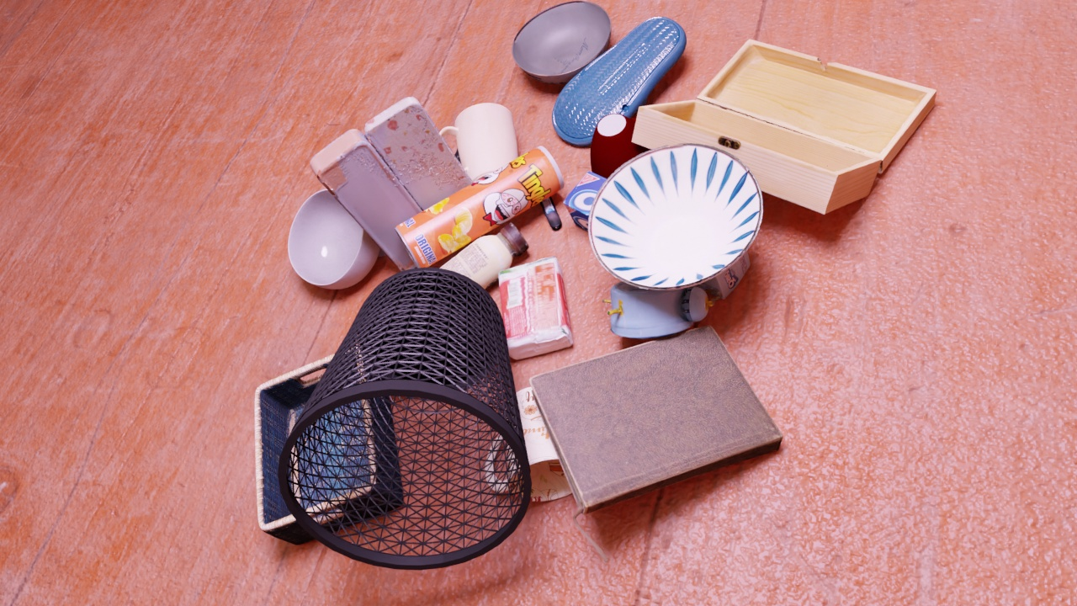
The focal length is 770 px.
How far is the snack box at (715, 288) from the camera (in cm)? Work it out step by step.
Edges: (572, 189), (737, 285)
Physical span across the view ≈ 22.3 cm
Apparent span = sqrt((737 - 572)^2 + (285 - 189)^2) = 191 px
Distance = focal length * physical span / apparent span = 770 * 22.3 / 191 = 89.9 cm
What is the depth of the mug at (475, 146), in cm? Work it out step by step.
Edges: (457, 153), (512, 116)
Physical span across the view ≈ 8.9 cm
Apparent span = sqrt((512 - 457)^2 + (153 - 116)^2) = 66 px
Distance = focal length * physical span / apparent span = 770 * 8.9 / 66 = 103.8 cm
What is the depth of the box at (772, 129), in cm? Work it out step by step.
Edges: (644, 105), (884, 171)
Physical span across the view ≈ 29.2 cm
Apparent span = sqrt((884 - 644)^2 + (171 - 105)^2) = 249 px
Distance = focal length * physical span / apparent span = 770 * 29.2 / 249 = 90.3 cm
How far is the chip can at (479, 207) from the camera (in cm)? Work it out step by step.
Edges: (407, 249), (557, 164)
Physical span across the view ≈ 21.6 cm
Apparent span = sqrt((557 - 407)^2 + (249 - 164)^2) = 172 px
Distance = focal length * physical span / apparent span = 770 * 21.6 / 172 = 96.7 cm
